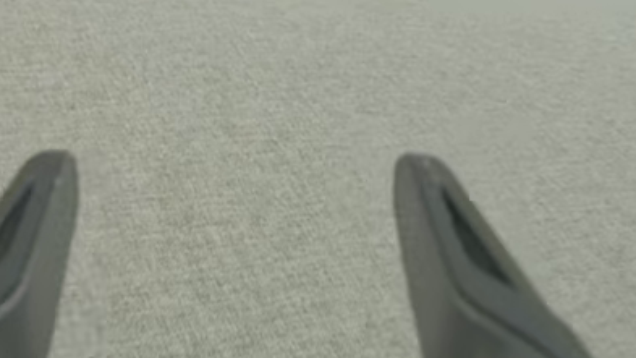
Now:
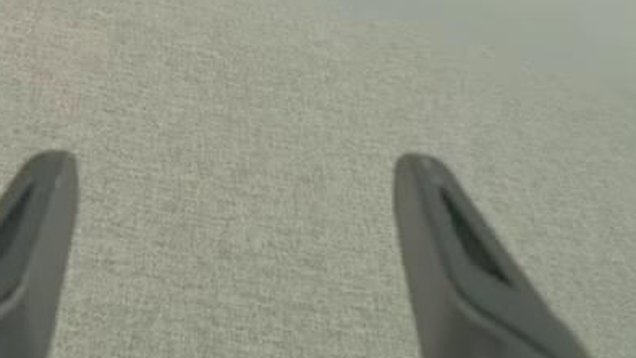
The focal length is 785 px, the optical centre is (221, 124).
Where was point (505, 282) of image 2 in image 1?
on the gripper
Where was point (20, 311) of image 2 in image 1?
on the gripper
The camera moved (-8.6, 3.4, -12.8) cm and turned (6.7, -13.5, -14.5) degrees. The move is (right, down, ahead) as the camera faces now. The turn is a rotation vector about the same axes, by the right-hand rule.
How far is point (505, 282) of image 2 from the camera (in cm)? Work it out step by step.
Same point in image 1: it moves with the camera, so can't triangulate
Estimated depth ≈ 8.2 cm
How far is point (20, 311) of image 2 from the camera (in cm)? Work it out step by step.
Same point in image 1: it moves with the camera, so can't triangulate
Estimated depth ≈ 7.9 cm
